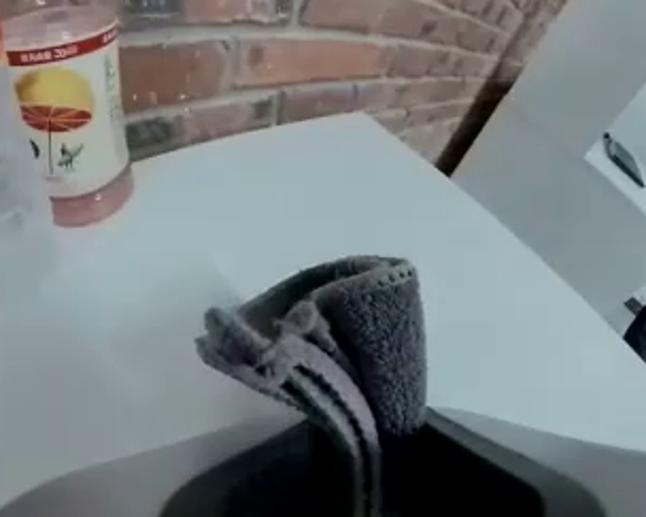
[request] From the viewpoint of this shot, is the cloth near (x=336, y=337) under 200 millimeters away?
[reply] Yes.
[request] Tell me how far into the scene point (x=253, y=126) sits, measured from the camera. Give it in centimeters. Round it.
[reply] 31
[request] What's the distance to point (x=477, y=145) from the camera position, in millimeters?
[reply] 761
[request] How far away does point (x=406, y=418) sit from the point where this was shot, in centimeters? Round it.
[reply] 8
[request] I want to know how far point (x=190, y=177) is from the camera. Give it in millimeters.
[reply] 227
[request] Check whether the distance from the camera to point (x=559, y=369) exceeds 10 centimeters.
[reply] Yes.
